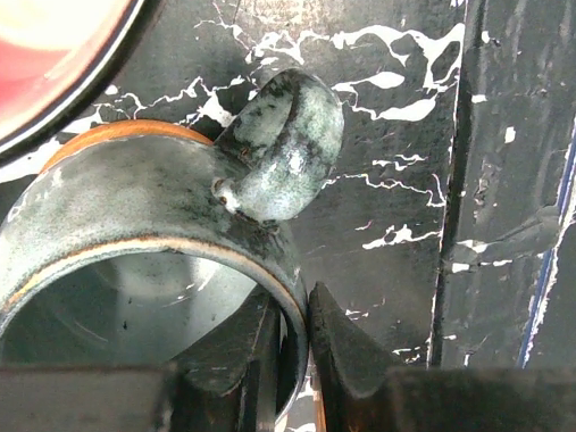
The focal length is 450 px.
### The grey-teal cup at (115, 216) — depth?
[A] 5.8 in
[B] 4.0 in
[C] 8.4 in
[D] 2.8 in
[B]

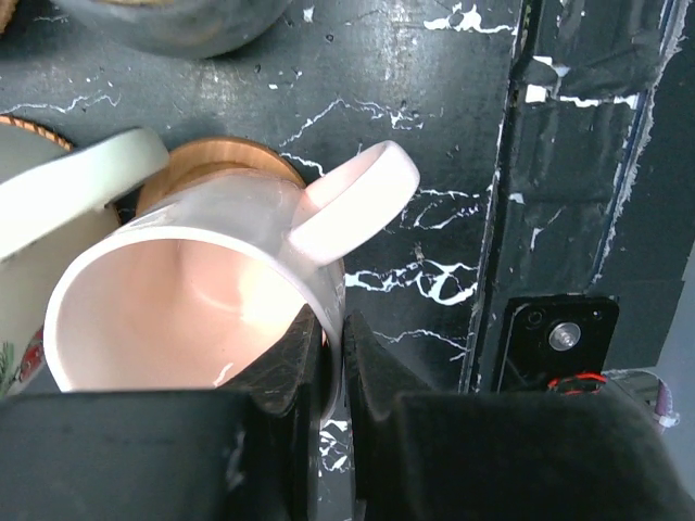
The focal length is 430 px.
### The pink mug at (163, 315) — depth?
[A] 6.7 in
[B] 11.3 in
[A]

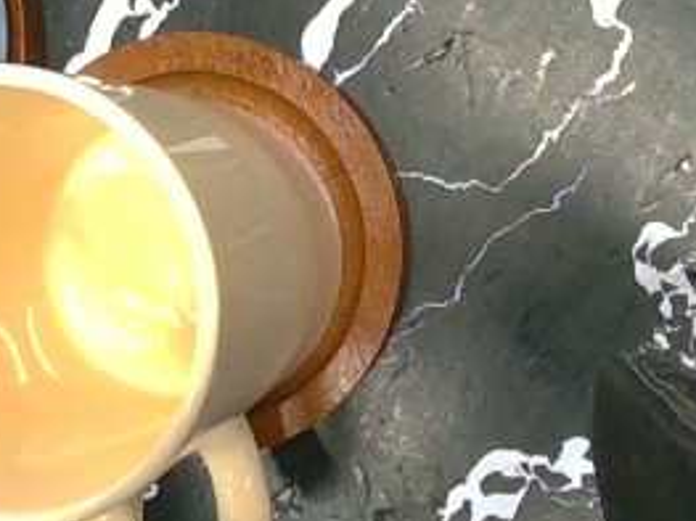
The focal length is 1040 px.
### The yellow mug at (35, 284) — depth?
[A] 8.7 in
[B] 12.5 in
[A]

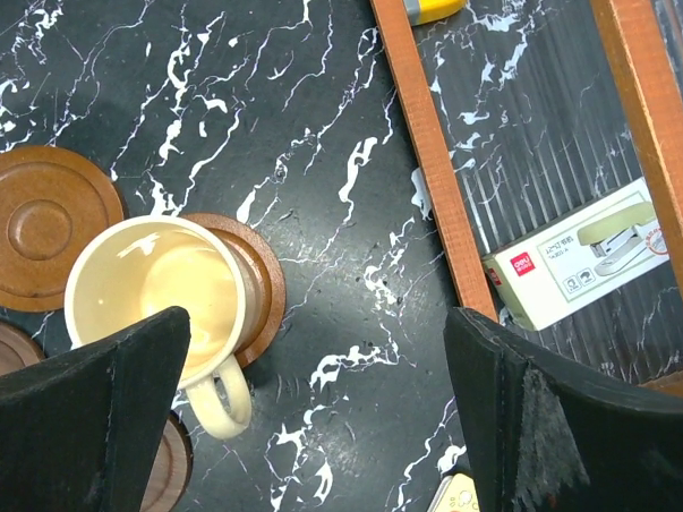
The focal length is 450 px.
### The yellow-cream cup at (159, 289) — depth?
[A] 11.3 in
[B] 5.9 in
[A]

